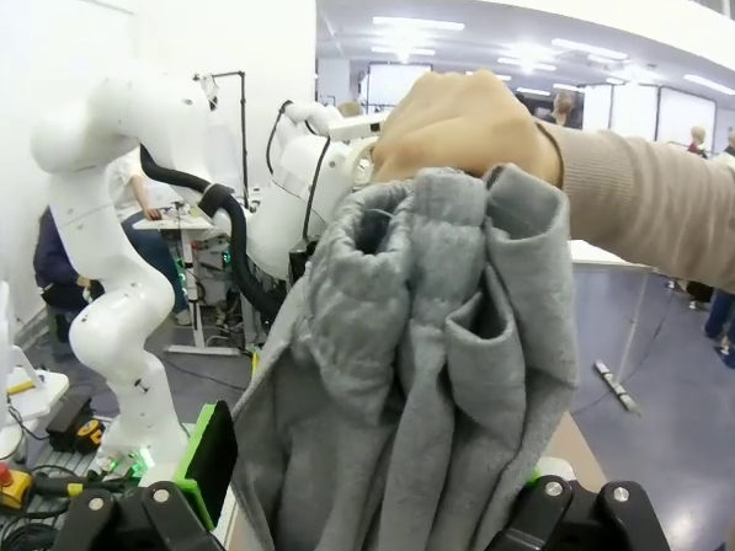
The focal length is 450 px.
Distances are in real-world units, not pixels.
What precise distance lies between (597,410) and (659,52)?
4.070 meters

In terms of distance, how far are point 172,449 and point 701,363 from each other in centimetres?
311.1

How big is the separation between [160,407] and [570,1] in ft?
14.450

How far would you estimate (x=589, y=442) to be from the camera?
1.837 meters

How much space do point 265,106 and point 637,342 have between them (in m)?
3.583

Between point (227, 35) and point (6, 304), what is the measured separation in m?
3.503

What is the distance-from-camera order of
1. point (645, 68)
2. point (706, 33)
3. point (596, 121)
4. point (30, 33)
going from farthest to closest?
point (596, 121), point (645, 68), point (706, 33), point (30, 33)

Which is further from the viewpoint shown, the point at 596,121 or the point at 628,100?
the point at 596,121

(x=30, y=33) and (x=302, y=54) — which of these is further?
(x=302, y=54)

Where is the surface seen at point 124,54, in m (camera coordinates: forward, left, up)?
(3.420, 2.260, 2.095)

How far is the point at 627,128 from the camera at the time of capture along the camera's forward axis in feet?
15.330

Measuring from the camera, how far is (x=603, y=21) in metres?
3.345

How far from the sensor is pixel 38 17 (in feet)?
7.127

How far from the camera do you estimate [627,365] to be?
243.6 centimetres

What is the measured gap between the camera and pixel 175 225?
2.210 m

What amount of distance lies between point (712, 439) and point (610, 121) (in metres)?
4.549

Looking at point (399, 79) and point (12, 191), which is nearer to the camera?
point (12, 191)

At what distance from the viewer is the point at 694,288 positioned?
10.747 ft

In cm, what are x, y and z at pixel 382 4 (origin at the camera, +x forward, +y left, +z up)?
(387.9, -15.0, 268.8)

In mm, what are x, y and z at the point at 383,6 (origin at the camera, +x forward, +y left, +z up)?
(3970, -165, 2718)

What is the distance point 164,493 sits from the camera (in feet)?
0.294

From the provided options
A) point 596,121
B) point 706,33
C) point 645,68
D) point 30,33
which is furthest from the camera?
point 596,121

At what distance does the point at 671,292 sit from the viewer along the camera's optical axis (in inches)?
137.78
